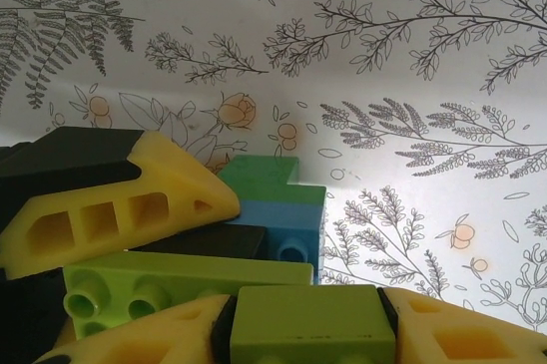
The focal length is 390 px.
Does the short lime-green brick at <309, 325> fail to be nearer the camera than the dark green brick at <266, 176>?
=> No
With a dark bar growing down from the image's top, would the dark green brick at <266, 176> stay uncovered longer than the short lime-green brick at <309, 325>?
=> No
